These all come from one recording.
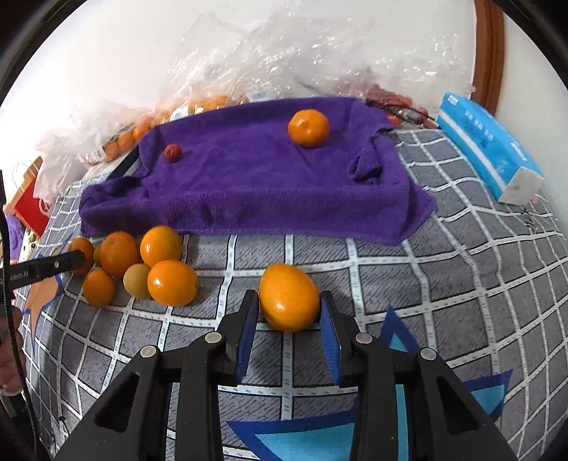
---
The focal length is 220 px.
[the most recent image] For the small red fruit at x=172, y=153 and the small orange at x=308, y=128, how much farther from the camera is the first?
roughly 3.9 centimeters
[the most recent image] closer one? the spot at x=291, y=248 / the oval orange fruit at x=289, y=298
the oval orange fruit at x=289, y=298
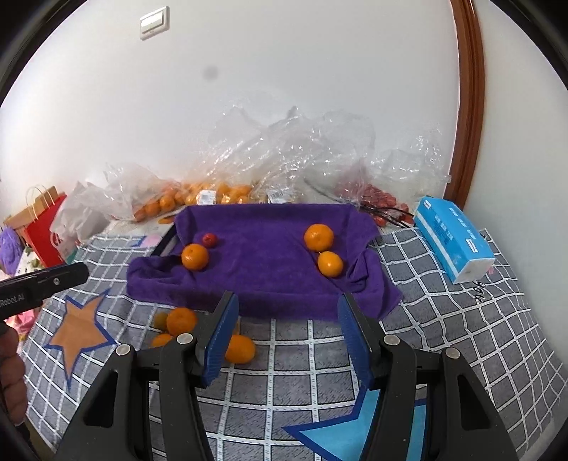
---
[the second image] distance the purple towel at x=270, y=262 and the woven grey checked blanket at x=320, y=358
roughly 15.6 centimeters
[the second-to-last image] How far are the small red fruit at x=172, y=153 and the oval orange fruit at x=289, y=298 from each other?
roughly 24.3 centimeters
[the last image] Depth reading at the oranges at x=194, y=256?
roughly 29.2 centimeters
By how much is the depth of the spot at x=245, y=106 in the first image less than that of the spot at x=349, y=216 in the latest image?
10.2 centimeters
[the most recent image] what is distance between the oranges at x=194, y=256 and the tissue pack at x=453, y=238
roughly 37.8 centimeters
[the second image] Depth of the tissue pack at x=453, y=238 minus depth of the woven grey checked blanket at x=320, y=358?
roughly 5.2 centimeters
